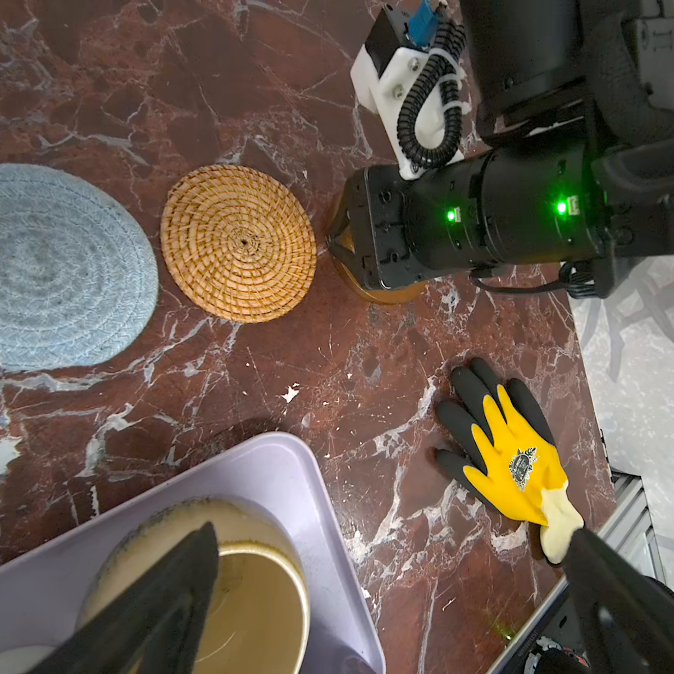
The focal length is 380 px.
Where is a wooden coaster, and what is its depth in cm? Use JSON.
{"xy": [236, 232], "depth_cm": 26.9}
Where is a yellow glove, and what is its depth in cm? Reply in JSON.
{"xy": [513, 473], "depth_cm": 38.5}
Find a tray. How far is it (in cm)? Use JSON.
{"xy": [19, 607], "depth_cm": 19.2}
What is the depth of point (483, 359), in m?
0.385
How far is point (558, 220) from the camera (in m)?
0.156
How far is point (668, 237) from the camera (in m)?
0.119
